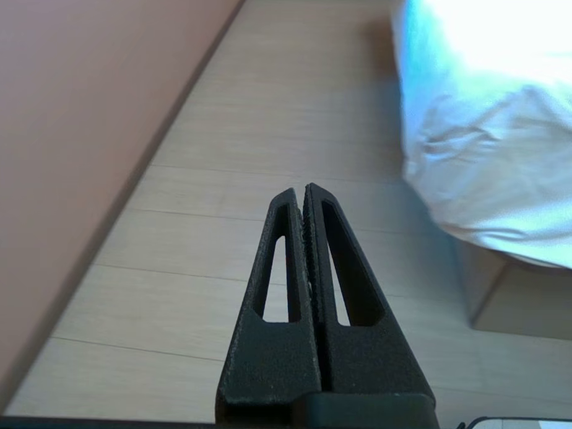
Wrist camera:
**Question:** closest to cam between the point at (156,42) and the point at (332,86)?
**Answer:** point at (156,42)

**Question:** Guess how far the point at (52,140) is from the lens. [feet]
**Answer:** 2.6

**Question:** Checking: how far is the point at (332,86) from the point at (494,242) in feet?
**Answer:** 3.7

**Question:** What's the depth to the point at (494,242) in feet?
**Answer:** 1.9

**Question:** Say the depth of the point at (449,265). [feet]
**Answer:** 3.1

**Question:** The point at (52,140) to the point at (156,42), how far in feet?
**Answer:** 1.9

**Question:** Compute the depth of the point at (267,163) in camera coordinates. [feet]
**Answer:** 4.0

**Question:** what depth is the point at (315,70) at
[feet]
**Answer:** 5.5

